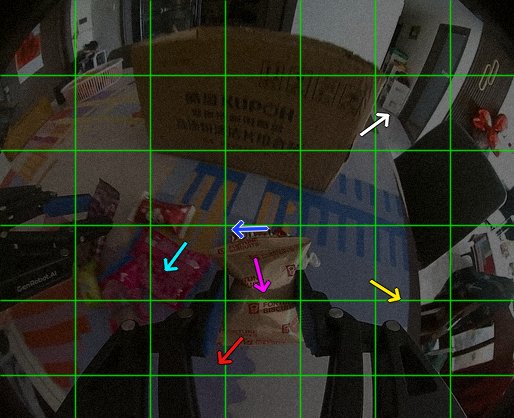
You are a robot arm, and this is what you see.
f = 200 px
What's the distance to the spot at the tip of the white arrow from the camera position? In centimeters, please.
242.1
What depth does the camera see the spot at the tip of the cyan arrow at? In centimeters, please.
14.1
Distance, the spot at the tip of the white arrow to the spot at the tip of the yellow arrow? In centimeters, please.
339.4
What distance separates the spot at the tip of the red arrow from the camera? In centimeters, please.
11.9
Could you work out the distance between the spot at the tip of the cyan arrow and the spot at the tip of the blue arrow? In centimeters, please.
7.4
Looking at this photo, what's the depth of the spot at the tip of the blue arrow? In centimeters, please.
18.8
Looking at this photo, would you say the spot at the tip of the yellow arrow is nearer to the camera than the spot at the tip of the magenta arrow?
No
